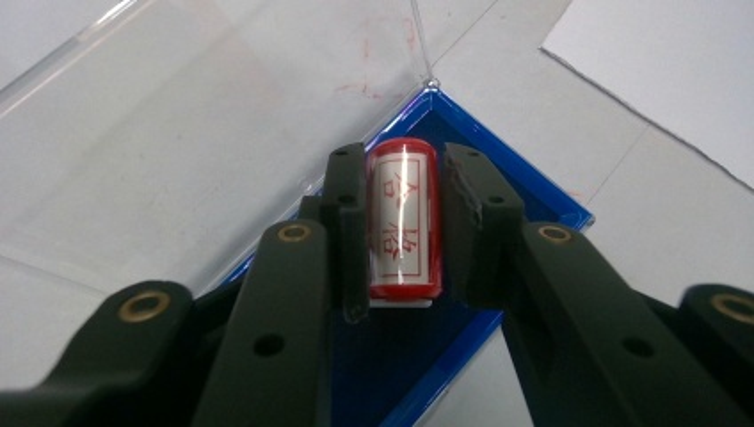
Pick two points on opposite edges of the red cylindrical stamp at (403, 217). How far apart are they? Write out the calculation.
True size: about 4.6 cm
Endpoints: (402, 137), (406, 301)
Size in the image = sqrt((406 - 402)^2 + (301 - 137)^2) = 164 px
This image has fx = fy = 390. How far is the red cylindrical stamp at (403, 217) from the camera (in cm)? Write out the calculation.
Distance = focal length * true size / size in the image = 390 * 4.6 / 164 = 10.9 cm
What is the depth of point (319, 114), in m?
0.175
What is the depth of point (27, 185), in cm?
16.9
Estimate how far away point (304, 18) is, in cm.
18.7
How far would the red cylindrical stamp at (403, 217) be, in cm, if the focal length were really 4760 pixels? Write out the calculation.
Distance = focal length * true size / size in the image = 4760 * 4.6 / 164 = 133.5 cm
